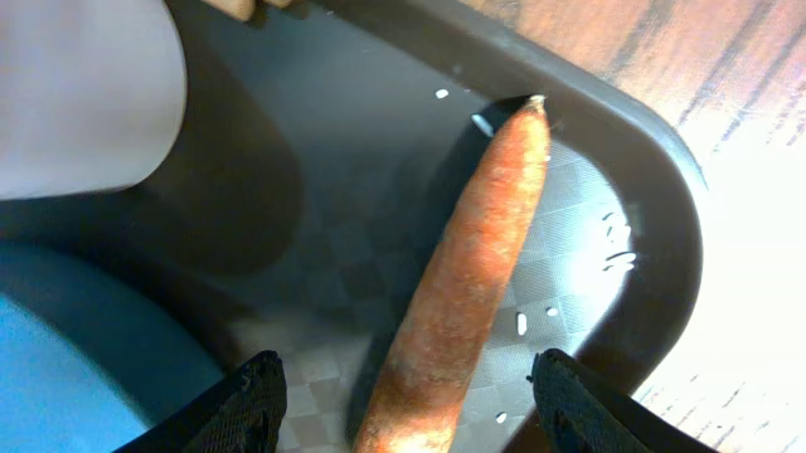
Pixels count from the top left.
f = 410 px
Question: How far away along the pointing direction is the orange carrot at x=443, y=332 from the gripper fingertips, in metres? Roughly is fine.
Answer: 0.01 metres

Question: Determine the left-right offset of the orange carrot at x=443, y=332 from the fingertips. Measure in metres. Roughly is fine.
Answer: right by 0.01 metres

